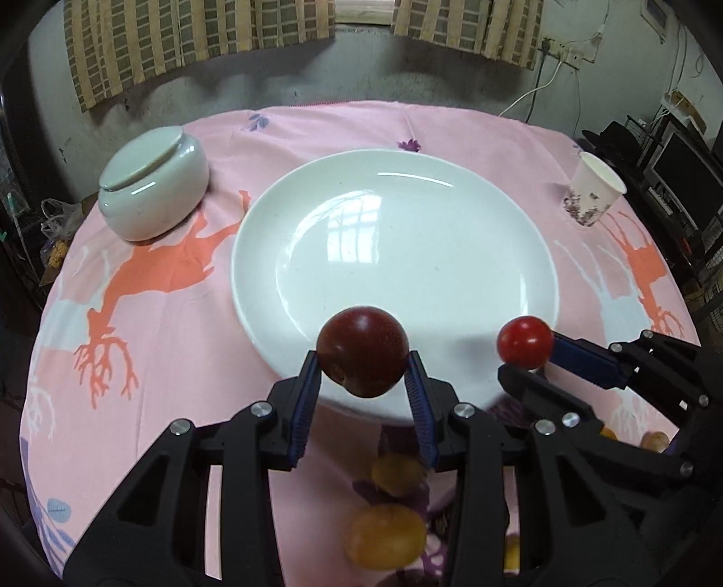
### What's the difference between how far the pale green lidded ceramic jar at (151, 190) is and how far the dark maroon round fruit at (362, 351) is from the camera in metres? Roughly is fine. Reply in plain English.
by 0.09 meters

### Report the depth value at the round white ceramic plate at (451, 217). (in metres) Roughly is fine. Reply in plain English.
Estimated at 0.25 meters.

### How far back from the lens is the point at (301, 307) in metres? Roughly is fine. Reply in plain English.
It's about 0.19 meters away.

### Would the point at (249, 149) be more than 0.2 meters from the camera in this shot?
Yes.

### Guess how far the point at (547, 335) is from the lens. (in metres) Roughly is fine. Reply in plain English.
Roughly 0.11 meters.

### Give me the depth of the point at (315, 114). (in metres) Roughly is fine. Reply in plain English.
That's 0.35 meters.

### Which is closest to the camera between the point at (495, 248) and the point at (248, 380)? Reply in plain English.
The point at (248, 380) is nearer.

